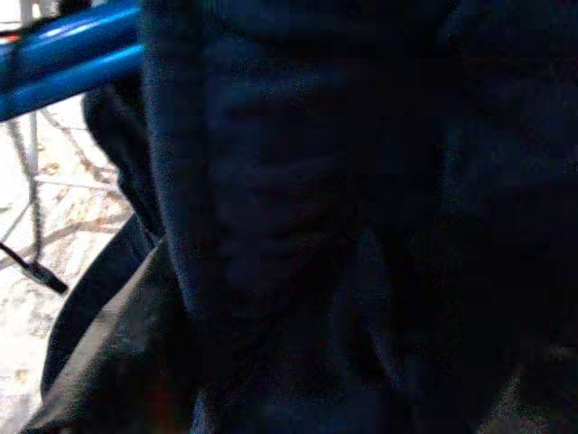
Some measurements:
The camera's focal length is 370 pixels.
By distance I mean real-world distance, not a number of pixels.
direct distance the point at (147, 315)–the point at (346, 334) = 40 millimetres.
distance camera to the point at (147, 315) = 62 millimetres.
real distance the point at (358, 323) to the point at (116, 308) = 47 millimetres.
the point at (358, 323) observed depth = 77 millimetres.
